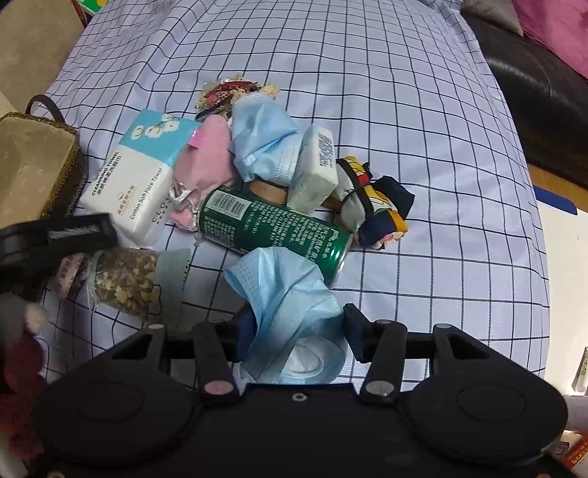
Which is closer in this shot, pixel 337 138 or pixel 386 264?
pixel 386 264

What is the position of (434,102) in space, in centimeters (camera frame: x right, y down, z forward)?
(17.4, -18.5, 29.3)

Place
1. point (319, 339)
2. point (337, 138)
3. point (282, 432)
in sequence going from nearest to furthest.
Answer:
point (282, 432) < point (319, 339) < point (337, 138)

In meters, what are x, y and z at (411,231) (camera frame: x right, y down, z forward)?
(0.107, -0.012, 0.253)

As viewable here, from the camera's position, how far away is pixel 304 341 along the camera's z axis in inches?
4.80

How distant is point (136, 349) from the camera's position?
73mm

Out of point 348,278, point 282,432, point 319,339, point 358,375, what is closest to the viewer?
point 282,432

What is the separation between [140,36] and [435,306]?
56.5 centimetres

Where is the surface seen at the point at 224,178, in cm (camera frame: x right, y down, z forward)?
(-7.0, -5.9, 23.9)

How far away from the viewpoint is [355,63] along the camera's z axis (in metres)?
0.31

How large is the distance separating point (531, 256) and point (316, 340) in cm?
28.2

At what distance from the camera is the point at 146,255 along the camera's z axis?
0.749 feet

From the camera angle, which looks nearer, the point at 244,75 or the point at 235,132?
the point at 235,132

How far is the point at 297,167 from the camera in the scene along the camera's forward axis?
0.758ft

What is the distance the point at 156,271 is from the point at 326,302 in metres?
0.17

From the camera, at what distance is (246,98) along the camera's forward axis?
0.704ft

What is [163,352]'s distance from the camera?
7.3 cm

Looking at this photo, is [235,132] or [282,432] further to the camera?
[235,132]

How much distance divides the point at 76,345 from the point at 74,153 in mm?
214

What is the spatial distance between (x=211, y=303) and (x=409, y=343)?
19.6 cm

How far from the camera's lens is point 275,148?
232 millimetres

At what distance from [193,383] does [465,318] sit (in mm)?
247

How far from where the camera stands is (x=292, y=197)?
23.7 cm
